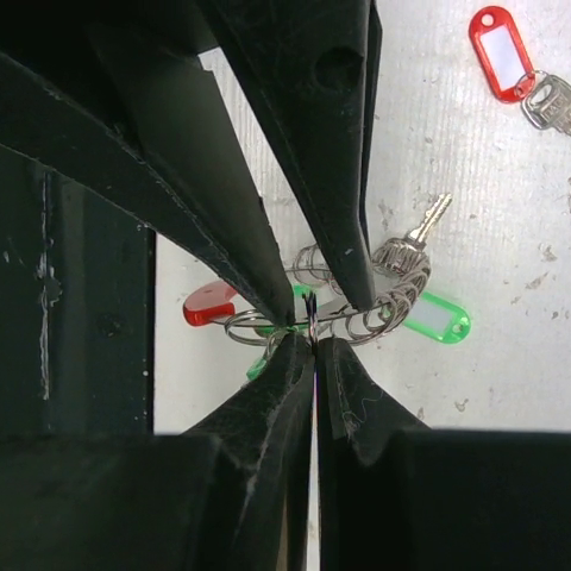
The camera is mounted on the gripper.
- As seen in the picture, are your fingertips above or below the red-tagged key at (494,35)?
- below
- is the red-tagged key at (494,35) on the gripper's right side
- yes
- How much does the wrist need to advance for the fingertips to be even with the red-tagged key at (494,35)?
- roughly 180 millimetres
